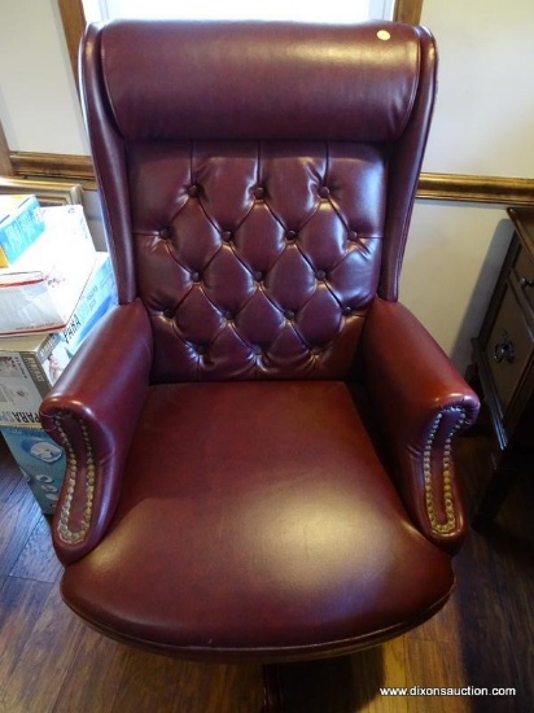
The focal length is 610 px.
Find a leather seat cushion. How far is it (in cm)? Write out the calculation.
Location: (257, 529)
Opposite edges: (113, 525), (447, 556)
Apparent size = √((447 - 113)² + (556 - 525)²) = 335 px
True size ≈ 46.6 cm
Depth = focal length · true size / apparent size = 610 · 46.6 / 335 = 84.9 cm
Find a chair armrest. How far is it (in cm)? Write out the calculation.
Location: (97, 425)
Opposite edges: (66, 563), (123, 306)
Apparent size = √((123 - 66)² + (563 - 306)²) = 263 px
True size ≈ 37.5 cm
Depth = focal length · true size / apparent size = 610 · 37.5 / 263 = 87.0 cm
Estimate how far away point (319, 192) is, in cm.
103.1
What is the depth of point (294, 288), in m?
1.069
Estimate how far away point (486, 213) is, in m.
1.263
